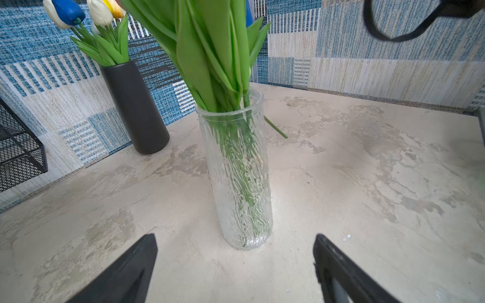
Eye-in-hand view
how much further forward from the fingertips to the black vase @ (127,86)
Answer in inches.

It's 13.2 in.

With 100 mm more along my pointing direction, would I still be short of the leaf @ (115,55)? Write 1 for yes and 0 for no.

1

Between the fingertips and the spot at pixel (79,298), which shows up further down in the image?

In the image, the spot at pixel (79,298) appears further down.

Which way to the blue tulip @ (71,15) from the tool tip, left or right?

Looks like left.

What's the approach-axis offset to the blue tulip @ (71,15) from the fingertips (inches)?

That'd be 11.4 in.

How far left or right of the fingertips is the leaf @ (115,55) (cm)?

Best guess: 23.4 cm left.

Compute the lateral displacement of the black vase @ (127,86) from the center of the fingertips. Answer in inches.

Around 9.1 in left.

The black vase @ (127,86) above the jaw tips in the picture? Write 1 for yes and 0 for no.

1.

